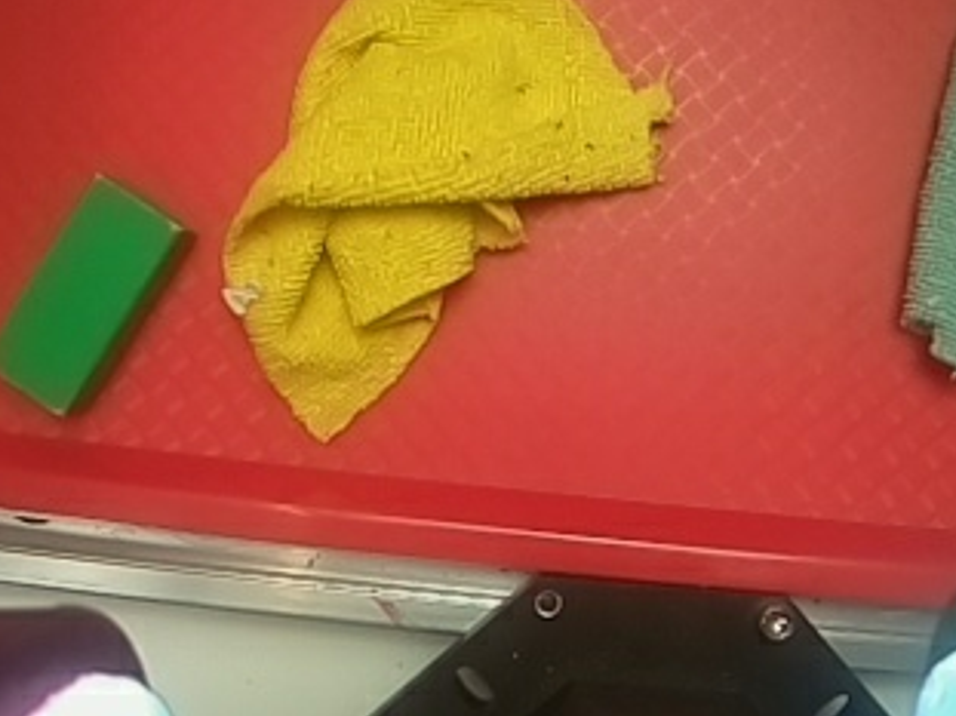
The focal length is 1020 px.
The green block at pixel x=90, y=296 is the target. Which way does the tray at pixel x=591, y=465 have to move in the image to reach it, right or left?
a) left b) right
Answer: a) left
Is the green block at pixel x=90, y=296 narrow enough for gripper fingers that max out at 14 mm?
a) No b) Yes
Answer: a) No
On the screen, to get to the green block at pixel x=90, y=296, which vertical direction does the tray at pixel x=591, y=465 need to take?
a) down b) up
Answer: b) up
